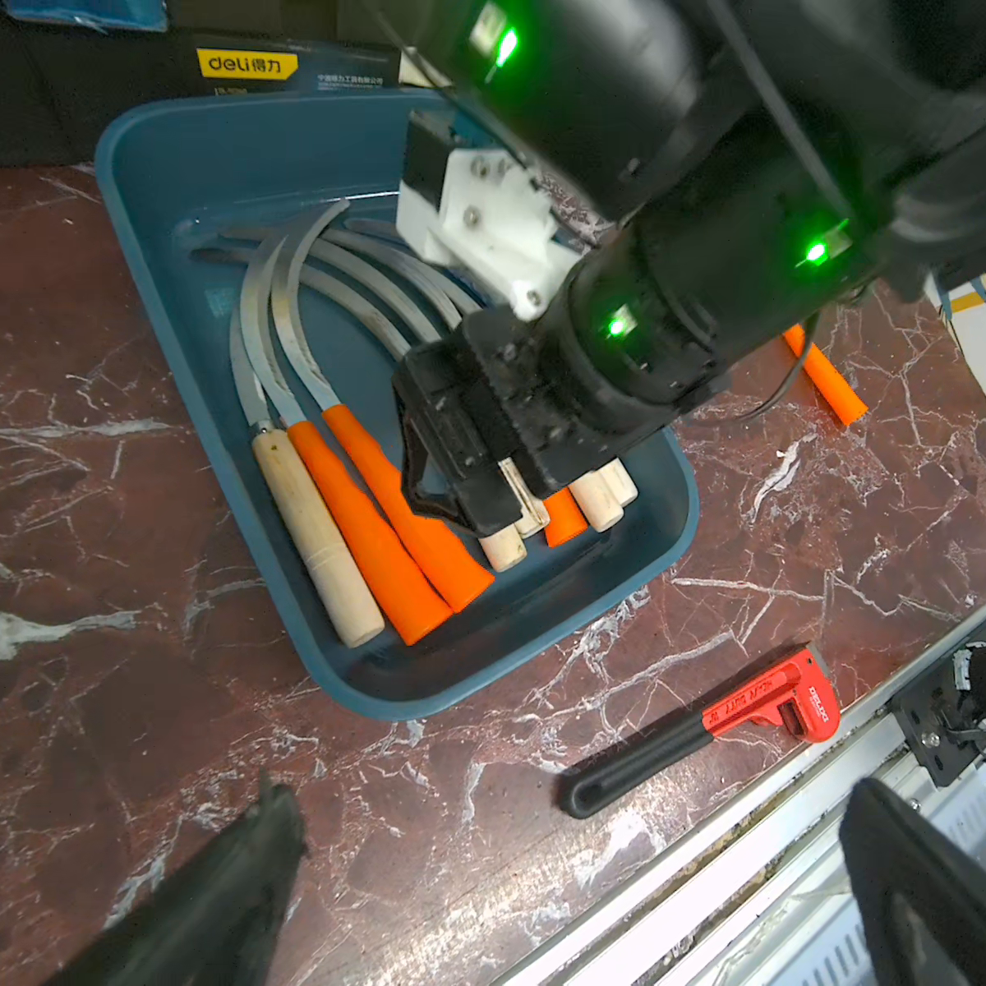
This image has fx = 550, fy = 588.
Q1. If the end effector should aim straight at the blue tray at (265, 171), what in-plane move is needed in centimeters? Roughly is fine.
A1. left 20 centimetres / up 10 centimetres

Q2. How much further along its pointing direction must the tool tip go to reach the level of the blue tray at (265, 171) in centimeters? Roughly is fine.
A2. about 35 centimetres

